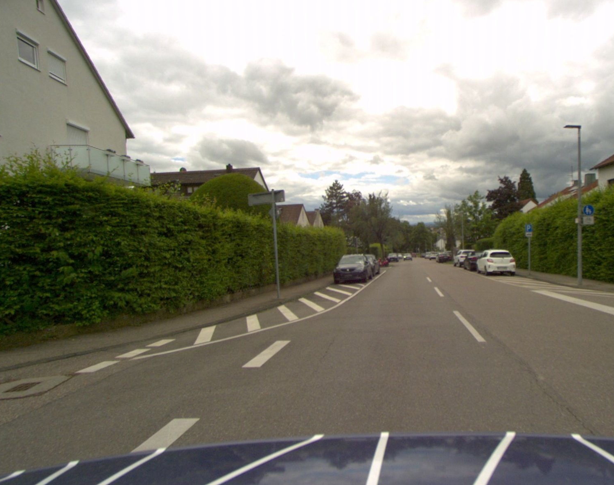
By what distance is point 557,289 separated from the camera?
13236 mm

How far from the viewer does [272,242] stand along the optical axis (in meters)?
15.7

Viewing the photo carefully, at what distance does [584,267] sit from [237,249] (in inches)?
567

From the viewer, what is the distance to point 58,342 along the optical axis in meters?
7.87

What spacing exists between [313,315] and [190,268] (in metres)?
3.48

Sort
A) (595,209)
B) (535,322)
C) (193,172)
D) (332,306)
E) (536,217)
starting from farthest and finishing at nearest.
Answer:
(193,172)
(536,217)
(595,209)
(332,306)
(535,322)

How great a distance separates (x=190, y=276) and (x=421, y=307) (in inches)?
253

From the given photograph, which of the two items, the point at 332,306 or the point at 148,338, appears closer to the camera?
the point at 148,338

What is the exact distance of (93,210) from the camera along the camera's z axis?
319 inches

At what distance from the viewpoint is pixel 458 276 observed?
2126cm

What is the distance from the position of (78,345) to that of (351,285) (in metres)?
13.0

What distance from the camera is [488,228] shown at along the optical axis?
2211 inches

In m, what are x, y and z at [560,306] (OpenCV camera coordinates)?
(6.96, 1.76, 8.99)

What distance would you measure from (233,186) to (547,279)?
15637mm

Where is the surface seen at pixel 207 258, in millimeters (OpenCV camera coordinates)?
(-2609, 446, 11393)

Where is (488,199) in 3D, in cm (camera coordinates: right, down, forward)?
(2990, -703, 5622)

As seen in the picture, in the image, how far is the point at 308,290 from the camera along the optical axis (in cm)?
1686

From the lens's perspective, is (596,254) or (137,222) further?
(596,254)

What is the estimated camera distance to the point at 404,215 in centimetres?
4597

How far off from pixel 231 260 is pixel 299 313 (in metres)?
3.17

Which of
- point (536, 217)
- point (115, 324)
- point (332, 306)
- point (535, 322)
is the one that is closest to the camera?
point (535, 322)

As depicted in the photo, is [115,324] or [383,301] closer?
[115,324]

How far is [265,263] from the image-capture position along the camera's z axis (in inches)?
596
